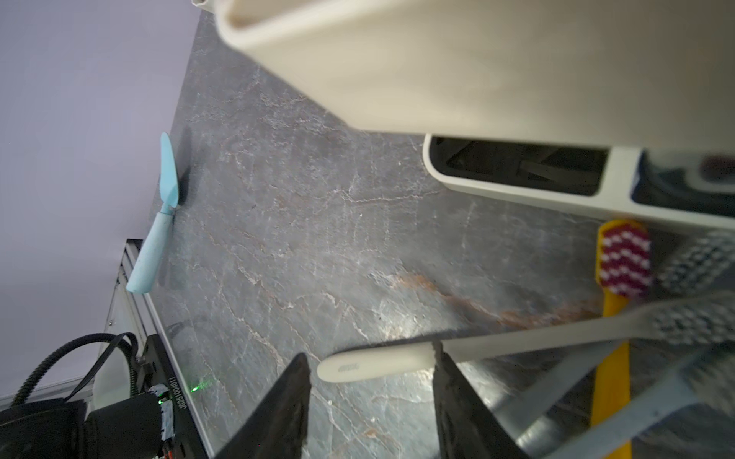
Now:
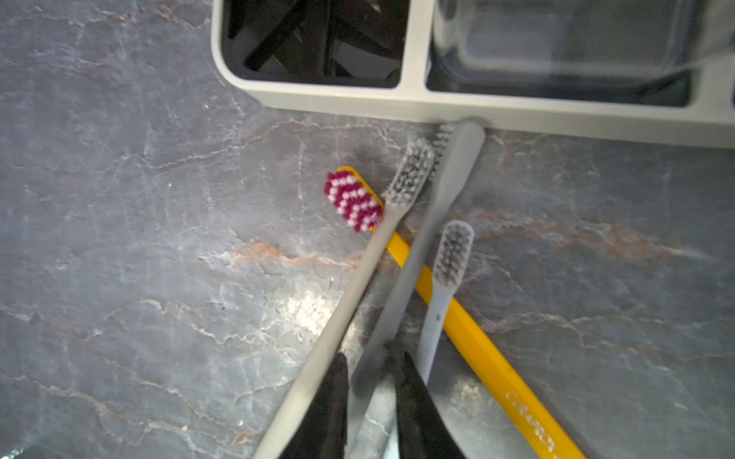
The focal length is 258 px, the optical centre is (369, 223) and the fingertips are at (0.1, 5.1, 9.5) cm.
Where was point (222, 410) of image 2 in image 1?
[361, 401]
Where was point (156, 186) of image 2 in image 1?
[351, 214]
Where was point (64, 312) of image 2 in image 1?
[274, 285]
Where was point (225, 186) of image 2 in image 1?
[401, 224]
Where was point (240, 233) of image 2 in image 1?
[406, 263]
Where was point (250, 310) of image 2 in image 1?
[401, 327]
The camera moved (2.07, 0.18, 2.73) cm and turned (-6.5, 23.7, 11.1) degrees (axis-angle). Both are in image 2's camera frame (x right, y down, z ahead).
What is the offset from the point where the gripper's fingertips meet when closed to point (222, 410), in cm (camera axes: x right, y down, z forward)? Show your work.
Match in image 1: (361, 401)
Lens distortion: small
With the camera's turn undone = (361, 401) rotated by (6.5, -23.7, -11.1) degrees = (285, 380)
Parallax in x = 285 − 222 = 63 px
Pixels from centre = 285 − 369 = -84 px
Depth = (focal length × move right − pixels from centre × move ahead) ÷ parallax = (258 × 2.07 − (-84) × 2.73) ÷ 63 = (534.06 − (-229.32)) ÷ 63 = 763.38 ÷ 63 = 12.1 cm
Right of the camera ≈ -6.9 cm
Down from the camera ≈ 8.2 cm
Offset = (right, down, depth) − fingertips = (-6.9, 8.2, 12.1) − (0.1, 5.1, 9.5) = (-7.0, 3.1, 2.6) cm
Between the fingers? no
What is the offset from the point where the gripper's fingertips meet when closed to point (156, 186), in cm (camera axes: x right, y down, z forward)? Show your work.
Match in image 1: (351, 214)
Lens distortion: small
With the camera's turn undone = (351, 214) rotated by (6.5, -23.7, -11.1) degrees = (229, 197)
Parallax in x = 229 − 156 = 73 px
Pixels from centre = 229 − 369 = -140 px
Depth = (focal length × move right − pixels from centre × move ahead) ÷ parallax = (258 × 2.07 − (-140) × 2.73) ÷ 73 = (534.06 − (-382.2)) ÷ 73 = 916.26 ÷ 73 = 12.6 cm
Right of the camera = (x − centre x) × depth ÷ focal length = (156 − 369) × 12.6 ÷ 258 = -10.4 cm
Down from the camera = (y − centre y) × depth ÷ focal length = (186 − 223) × 12.6 ÷ 258 = -1.8 cm
Offset = (right, down, depth) − fingertips = (-10.4, -1.8, 12.6) − (0.1, 5.1, 9.5) = (-10.5, -6.9, 3.1) cm
Between the fingers? no
